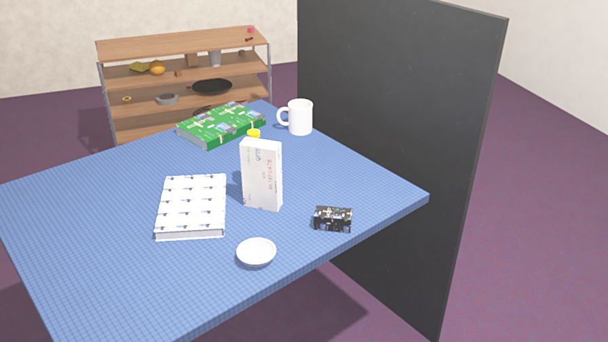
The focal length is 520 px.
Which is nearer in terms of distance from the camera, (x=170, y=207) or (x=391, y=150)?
(x=170, y=207)

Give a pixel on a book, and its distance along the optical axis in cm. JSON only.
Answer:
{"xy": [220, 125], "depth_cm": 158.3}

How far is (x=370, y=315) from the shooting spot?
1.926 m

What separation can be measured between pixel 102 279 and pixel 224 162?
19.81 inches

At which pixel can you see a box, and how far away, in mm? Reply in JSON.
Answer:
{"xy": [261, 174], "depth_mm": 1219}

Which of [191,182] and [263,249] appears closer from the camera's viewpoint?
[263,249]

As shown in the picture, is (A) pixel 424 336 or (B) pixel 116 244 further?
(A) pixel 424 336

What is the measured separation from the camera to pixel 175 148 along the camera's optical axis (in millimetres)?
1528

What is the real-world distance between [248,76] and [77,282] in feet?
6.193

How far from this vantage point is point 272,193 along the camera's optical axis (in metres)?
1.239

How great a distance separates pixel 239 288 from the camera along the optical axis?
1052 mm

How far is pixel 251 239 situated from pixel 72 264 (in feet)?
1.268

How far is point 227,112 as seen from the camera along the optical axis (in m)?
1.662

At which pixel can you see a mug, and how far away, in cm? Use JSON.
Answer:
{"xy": [298, 117], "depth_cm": 156.4}

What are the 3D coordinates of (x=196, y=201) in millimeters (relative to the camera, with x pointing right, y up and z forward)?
(-262, -74, 1258)

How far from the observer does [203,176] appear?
1352mm

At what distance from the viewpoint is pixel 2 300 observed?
1980mm

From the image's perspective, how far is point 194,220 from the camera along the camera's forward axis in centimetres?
119.5

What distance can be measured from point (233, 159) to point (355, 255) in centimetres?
75.7

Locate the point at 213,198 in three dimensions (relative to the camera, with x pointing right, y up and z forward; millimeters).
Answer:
(-223, -68, 1268)
